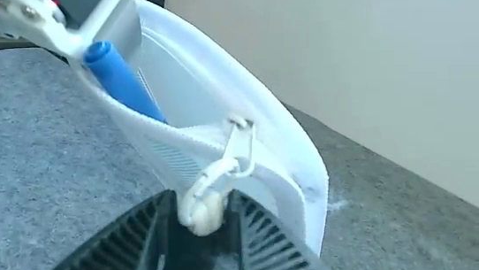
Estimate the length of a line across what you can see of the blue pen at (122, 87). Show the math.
Physical size: about 1.2 cm
Opposite edges: (111, 96), (136, 77)
Size in the image = sqrt((136 - 111)^2 + (96 - 77)^2) = 31 px
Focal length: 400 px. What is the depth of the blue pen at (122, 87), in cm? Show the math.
Distance from the camera = focal length * physical size / size in the image = 400 * 1.2 / 31 = 15.5 cm
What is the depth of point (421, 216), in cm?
40.8
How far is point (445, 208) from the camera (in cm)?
42.9
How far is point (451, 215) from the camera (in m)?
0.418
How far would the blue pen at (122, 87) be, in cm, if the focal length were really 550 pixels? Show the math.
Distance from the camera = focal length * physical size / size in the image = 550 * 1.2 / 31 = 21.3 cm
